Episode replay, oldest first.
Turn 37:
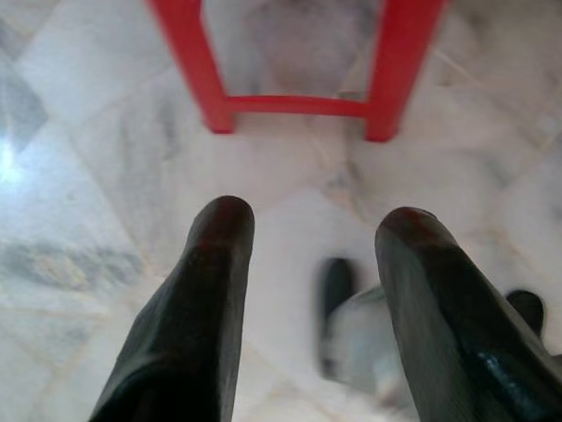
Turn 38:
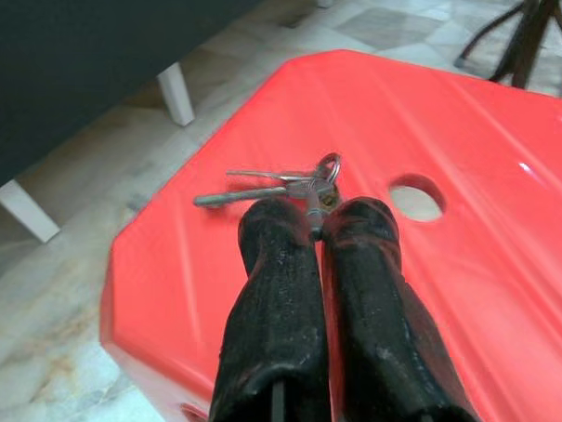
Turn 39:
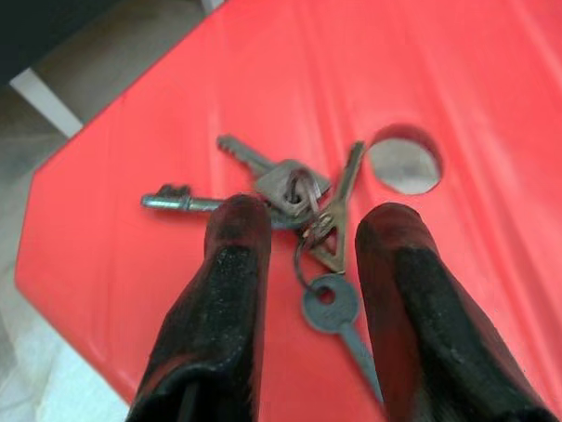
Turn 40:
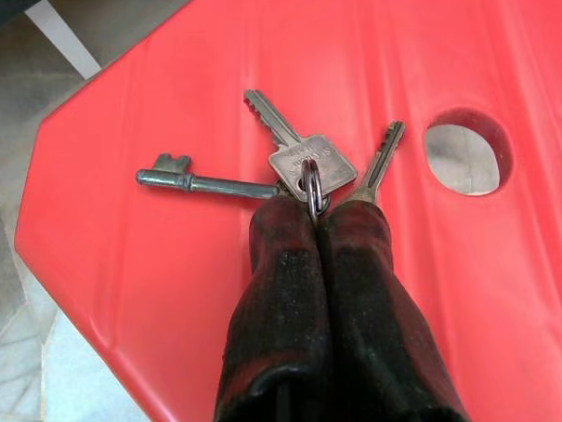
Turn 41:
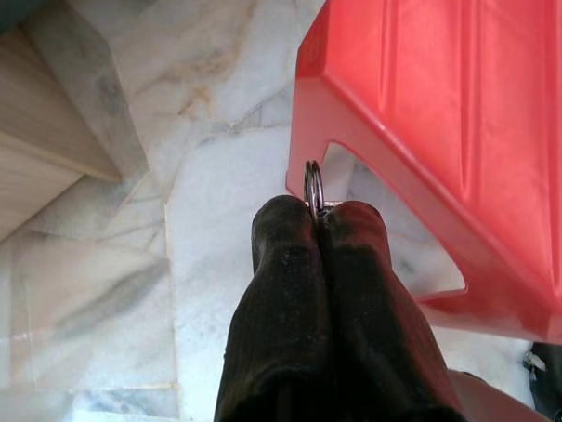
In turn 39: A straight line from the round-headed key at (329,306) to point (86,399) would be 54.8 centimetres long.
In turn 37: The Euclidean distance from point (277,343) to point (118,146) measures 44.3 centimetres.
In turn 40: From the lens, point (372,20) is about 13.7 centimetres away.
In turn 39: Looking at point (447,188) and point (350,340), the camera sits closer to point (350,340).
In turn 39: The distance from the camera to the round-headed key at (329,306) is 12.0 centimetres.
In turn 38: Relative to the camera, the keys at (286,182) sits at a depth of 20.4 centimetres.
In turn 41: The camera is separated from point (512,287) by 22.3 centimetres.
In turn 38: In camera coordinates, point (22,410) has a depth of 55.8 centimetres.
